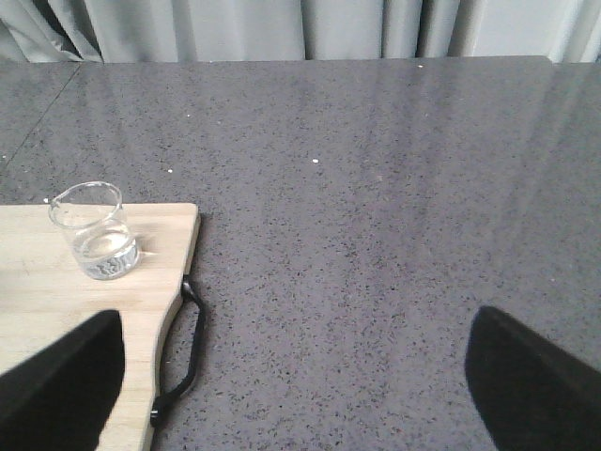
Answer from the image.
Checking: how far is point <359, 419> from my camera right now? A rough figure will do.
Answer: I'd say 29 cm.
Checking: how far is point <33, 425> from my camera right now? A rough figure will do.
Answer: I'd say 8 cm.
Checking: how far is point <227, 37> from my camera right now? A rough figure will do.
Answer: I'd say 66 cm.
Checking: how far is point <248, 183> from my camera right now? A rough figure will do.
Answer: I'd say 47 cm.
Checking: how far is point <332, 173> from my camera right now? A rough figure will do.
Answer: I'd say 48 cm.
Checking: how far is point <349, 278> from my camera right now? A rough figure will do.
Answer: I'd say 38 cm.
